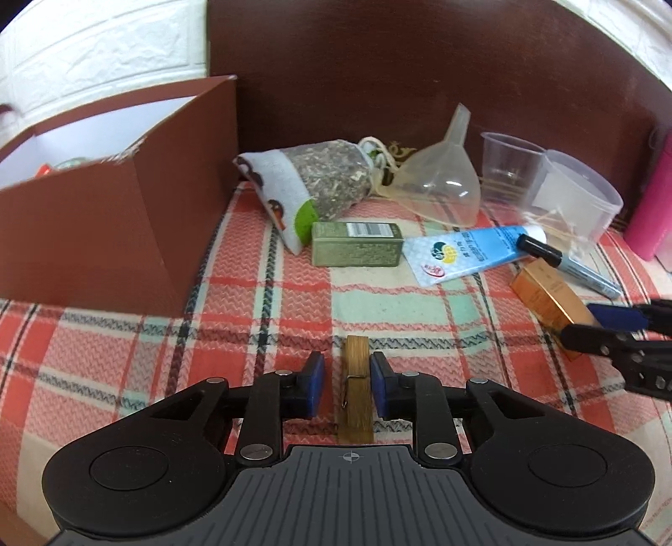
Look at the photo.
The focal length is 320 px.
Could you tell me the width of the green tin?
1.2 in
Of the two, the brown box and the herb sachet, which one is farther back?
The herb sachet
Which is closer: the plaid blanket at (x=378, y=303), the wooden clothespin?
The wooden clothespin
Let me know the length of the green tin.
2.4 in
